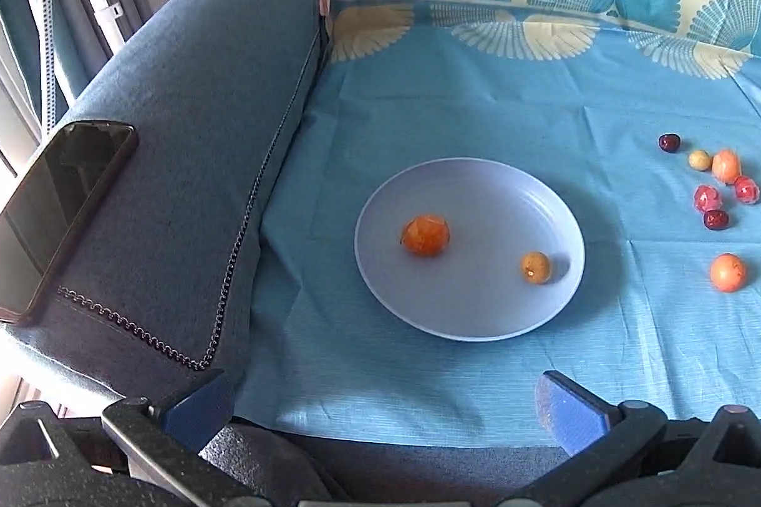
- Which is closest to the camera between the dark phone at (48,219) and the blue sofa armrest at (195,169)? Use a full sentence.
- In the depth comparison of the dark phone at (48,219) and the blue sofa armrest at (195,169), the closer one is the dark phone.
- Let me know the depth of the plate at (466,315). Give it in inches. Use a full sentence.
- In camera coordinates, the plate at (466,315) has a depth of 14.3in.
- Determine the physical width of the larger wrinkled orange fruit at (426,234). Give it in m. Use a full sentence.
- The width of the larger wrinkled orange fruit at (426,234) is 0.040m.
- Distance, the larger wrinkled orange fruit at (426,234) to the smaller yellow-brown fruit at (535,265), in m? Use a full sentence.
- The straight-line distance between the larger wrinkled orange fruit at (426,234) and the smaller yellow-brown fruit at (535,265) is 0.095m.
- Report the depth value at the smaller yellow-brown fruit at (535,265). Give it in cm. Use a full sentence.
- The smaller yellow-brown fruit at (535,265) is at a depth of 37.0cm.
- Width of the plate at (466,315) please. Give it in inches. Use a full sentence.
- Side to side, the width of the plate at (466,315) is about 7.8in.
